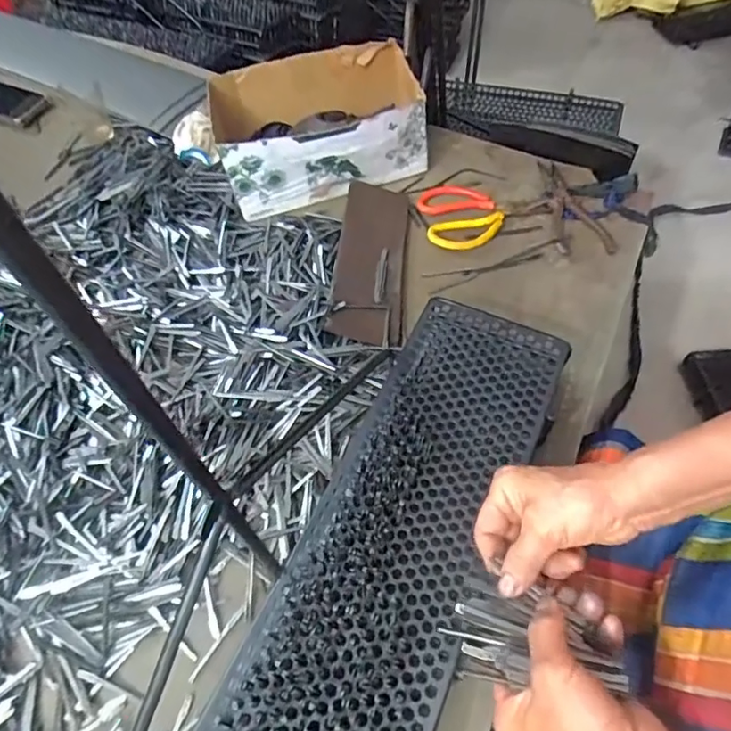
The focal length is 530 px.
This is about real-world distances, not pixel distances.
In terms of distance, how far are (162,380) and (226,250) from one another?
209 millimetres

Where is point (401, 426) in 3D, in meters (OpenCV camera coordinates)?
(0.032, 0.054, 0.466)

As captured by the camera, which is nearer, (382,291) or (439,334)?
(439,334)

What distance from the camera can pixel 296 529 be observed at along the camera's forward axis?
0.483 meters

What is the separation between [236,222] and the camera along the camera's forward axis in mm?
749

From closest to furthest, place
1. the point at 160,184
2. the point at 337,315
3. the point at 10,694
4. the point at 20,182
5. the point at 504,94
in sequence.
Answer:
the point at 10,694 → the point at 337,315 → the point at 160,184 → the point at 20,182 → the point at 504,94

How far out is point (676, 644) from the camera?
34.6cm

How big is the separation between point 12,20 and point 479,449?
1350 millimetres

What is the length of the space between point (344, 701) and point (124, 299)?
1.718ft

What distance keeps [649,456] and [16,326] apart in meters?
0.684

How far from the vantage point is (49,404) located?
572mm

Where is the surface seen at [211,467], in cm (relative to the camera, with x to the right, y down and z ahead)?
(-15.1, 10.0, 52.0)

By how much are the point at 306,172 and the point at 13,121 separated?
1.792 feet

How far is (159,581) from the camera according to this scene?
18.41 inches

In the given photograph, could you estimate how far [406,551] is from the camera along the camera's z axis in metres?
0.414

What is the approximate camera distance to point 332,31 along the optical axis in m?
1.407

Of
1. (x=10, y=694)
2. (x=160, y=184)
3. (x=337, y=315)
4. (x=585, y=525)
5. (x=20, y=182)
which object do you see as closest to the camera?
(x=585, y=525)

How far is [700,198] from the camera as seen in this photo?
1.415 meters

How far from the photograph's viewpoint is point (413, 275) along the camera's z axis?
66.9 cm

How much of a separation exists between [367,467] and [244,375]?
0.644ft

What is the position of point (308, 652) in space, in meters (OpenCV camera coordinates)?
(-0.040, 0.204, 0.376)

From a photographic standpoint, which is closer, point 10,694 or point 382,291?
point 10,694

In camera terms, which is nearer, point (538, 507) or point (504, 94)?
point (538, 507)
